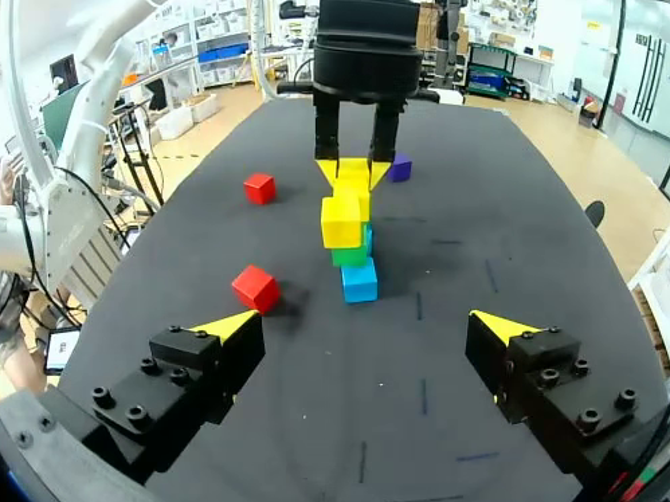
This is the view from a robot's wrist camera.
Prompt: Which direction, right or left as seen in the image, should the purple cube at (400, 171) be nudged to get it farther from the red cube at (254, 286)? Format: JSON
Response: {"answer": "right"}

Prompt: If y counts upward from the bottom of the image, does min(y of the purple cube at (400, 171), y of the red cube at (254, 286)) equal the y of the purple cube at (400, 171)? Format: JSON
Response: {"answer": "no"}

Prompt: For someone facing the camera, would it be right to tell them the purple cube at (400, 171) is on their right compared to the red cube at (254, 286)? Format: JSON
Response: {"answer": "no"}

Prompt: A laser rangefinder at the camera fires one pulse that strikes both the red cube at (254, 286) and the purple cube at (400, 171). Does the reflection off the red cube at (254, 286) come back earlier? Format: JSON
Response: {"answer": "yes"}

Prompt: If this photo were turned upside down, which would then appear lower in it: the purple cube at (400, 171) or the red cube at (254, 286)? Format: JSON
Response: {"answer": "the purple cube"}

